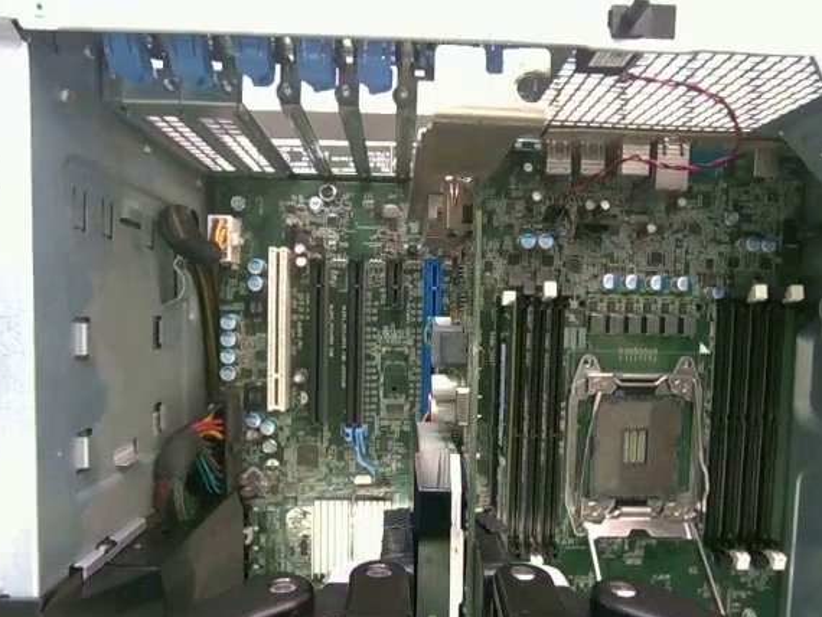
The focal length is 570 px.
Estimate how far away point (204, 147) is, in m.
0.249
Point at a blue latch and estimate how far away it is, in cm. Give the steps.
Position in the image: (316, 64)
Edge pixels: (297, 64), (335, 64)
Apparent span = 335 − 297 = 38 px
Physical span ≈ 1.2 cm
Depth = focal length × physical span ÷ apparent span = 570 × 1.2 ÷ 38 = 18.0 cm
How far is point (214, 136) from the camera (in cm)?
23.3
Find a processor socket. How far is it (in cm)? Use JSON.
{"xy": [635, 447], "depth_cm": 31.7}
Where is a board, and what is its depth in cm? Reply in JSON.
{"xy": [388, 231], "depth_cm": 30.8}
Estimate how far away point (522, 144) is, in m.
0.283
